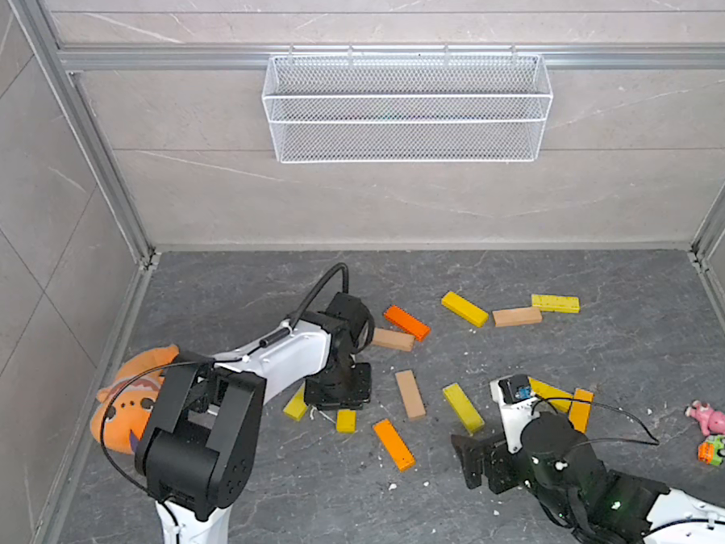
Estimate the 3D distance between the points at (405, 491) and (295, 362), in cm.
35.5
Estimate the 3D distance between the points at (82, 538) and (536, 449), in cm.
68.0
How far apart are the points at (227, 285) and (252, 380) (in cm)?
65.6
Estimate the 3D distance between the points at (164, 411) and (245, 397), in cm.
8.1
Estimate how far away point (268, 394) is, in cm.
60.8
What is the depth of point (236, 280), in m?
1.181
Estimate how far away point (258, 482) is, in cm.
91.4
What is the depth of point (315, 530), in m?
0.866
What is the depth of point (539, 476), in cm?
65.0
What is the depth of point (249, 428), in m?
0.540
